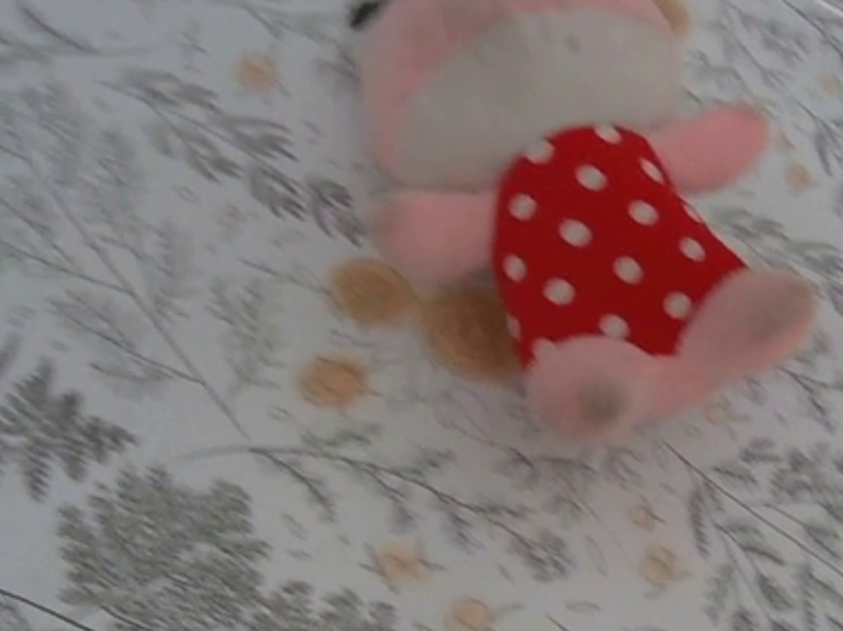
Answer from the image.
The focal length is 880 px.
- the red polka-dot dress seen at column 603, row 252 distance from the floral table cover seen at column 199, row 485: 5.8 inches
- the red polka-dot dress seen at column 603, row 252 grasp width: 2.8 inches
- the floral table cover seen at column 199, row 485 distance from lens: 10.9 inches
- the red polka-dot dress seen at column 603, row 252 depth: 10.9 inches
